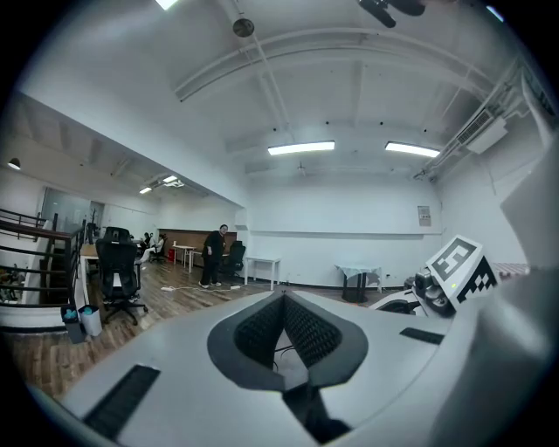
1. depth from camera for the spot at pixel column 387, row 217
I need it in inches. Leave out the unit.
125.0
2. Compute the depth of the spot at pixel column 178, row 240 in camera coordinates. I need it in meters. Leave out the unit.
5.194
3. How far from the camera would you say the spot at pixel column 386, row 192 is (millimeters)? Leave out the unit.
3216
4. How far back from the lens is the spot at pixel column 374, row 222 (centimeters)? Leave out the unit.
327.4
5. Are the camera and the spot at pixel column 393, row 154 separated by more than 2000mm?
yes
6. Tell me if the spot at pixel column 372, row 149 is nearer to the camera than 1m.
no
